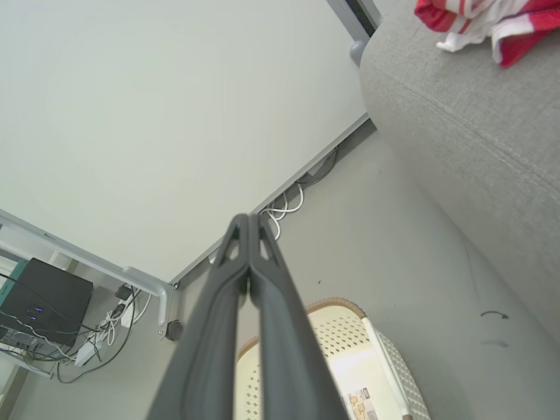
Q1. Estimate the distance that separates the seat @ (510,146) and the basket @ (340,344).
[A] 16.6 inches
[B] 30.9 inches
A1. [A]

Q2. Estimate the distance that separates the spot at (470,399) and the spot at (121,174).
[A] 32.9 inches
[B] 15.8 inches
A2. [A]

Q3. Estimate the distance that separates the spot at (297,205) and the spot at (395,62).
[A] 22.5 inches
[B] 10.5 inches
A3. [A]

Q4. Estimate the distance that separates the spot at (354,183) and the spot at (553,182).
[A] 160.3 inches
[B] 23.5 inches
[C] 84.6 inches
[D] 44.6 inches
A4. [B]

